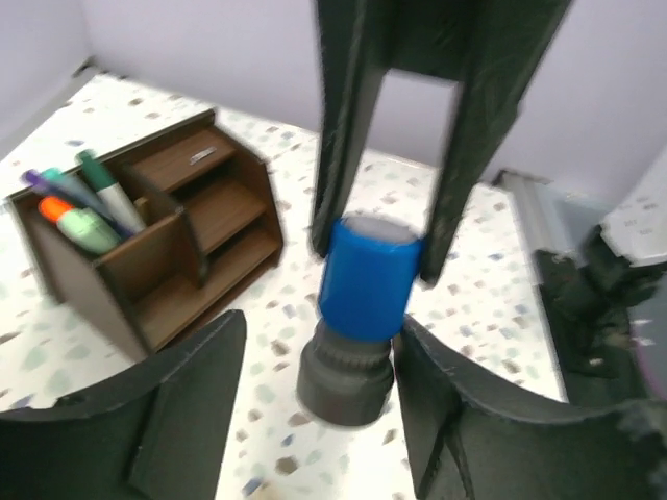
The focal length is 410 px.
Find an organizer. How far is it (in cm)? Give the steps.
Pixel: (198, 186)
Edges: (47, 290), (272, 192)
Span in pixels = sqrt((272 - 47)**2 + (290 - 192)**2) = 245 px
Actual span ~ 22.5 cm
Distance from the camera = focal length * actual span / span in pixels = 410 * 22.5 / 245 = 37.7 cm
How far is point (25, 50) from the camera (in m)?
0.521
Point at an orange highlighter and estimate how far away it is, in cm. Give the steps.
Pixel: (79, 224)
Edges: (47, 196), (109, 249)
Span in pixels = sqrt((109 - 47)**2 + (249 - 196)**2) = 82 px
Actual span ~ 5.4 cm
Distance from the camera = focal length * actual span / span in pixels = 410 * 5.4 / 82 = 27.0 cm
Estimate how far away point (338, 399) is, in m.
0.124
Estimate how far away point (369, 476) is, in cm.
36.4
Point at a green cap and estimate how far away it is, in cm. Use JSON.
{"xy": [96, 172], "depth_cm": 31.0}
